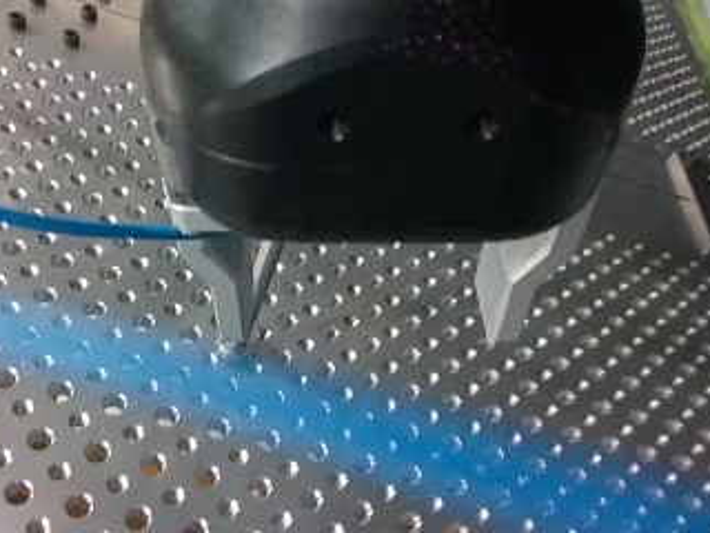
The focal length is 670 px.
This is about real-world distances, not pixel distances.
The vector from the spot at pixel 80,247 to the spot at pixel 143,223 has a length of 0.032 m.
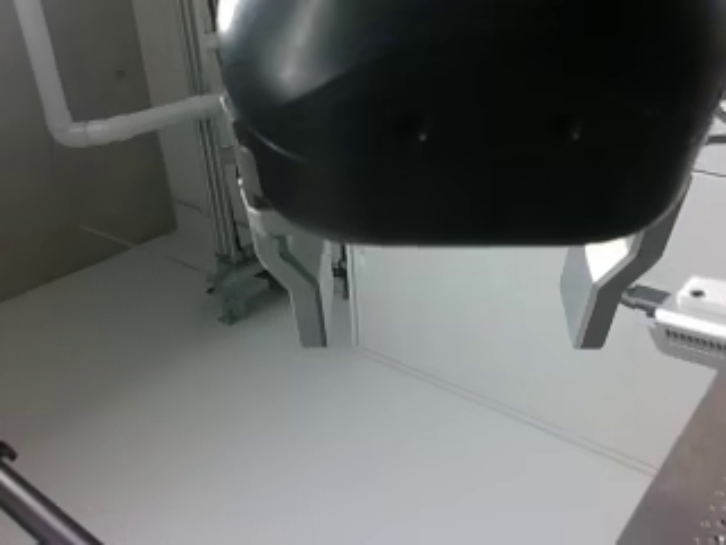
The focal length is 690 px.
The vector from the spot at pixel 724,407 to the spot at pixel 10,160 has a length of 2.242 m.
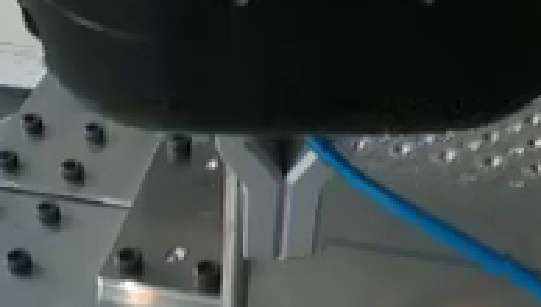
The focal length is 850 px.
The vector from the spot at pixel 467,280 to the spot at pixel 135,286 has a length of 0.126 m.
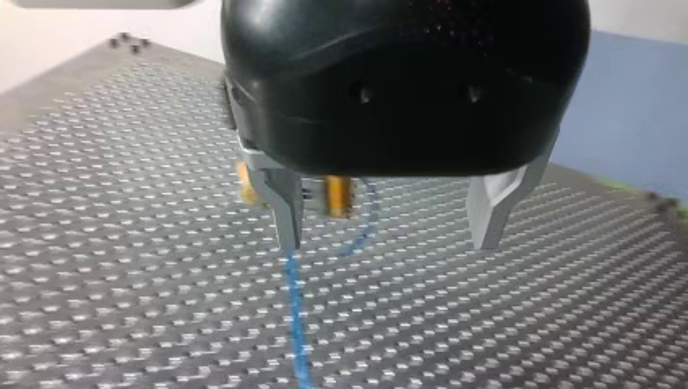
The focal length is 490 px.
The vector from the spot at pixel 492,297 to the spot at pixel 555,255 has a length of 0.124 m.
